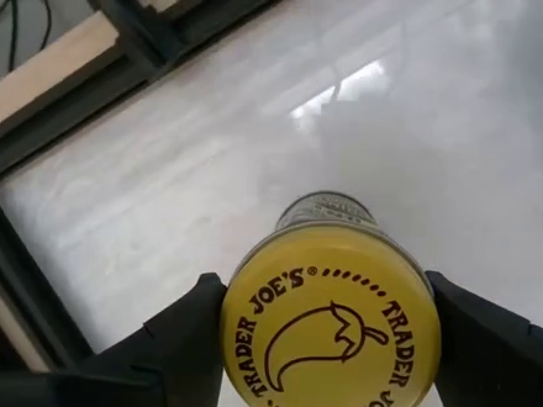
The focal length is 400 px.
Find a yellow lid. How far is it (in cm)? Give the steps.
Pixel: (331, 321)
Edge pixels: (221, 333), (438, 333)
Apparent span = 438 − 221 = 217 px
True span ≈ 4.4 cm
Depth = focal length × true span ÷ apparent span = 400 × 4.4 ÷ 217 = 8.1 cm
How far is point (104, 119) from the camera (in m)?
0.210
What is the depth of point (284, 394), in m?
0.084
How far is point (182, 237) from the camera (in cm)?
21.9
